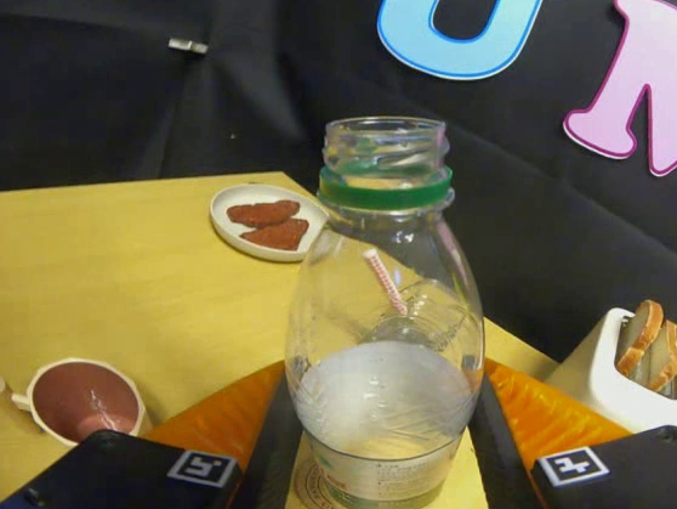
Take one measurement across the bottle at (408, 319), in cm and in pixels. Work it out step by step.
Actual size: about 5.2 cm
Edges: (290, 319), (481, 319)
Apparent size = 481 - 290 = 191 px
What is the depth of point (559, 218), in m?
0.543
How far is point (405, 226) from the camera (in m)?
0.095
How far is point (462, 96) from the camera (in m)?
0.608
